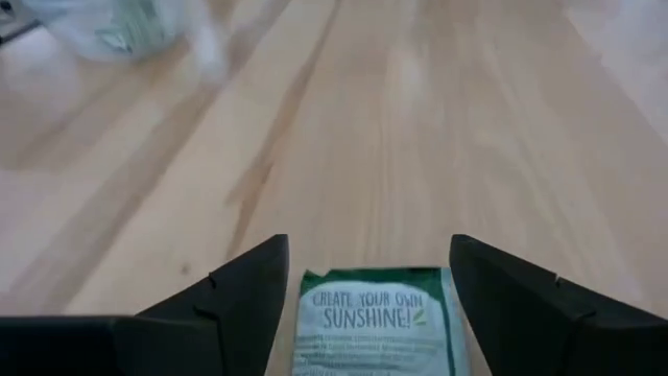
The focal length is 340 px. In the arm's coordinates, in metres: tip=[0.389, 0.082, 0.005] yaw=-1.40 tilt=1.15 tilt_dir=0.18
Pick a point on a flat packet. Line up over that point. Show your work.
Flat packet: pixel (373, 318)
Where the gripper would land: (366, 281)
Offset right in the image ≈ 0.002 m
Offset up in the image ≈ -0.013 m
Image right, in the arm's axes = (cos(yaw), sin(yaw)) = (cos(-1.40), sin(-1.40)) = (0.170, -0.985)
Image up, in the arm's axes = (-sin(yaw), cos(yaw)) = (0.985, 0.170)
Move = offset right × image right + offset up × image up = 0.002 × (0.170, -0.985) + (-0.013) × (0.985, 0.170) = (-0.012, -0.004) m
Goal = tip + move = (0.389, 0.082) + (-0.012, -0.004) = (0.377, 0.078) m
Length of the move = √((-0.012)² + (-0.004)²) = 0.013 m
Already lined up (within 0.02 m)? 0.013 < 0.02, so yes
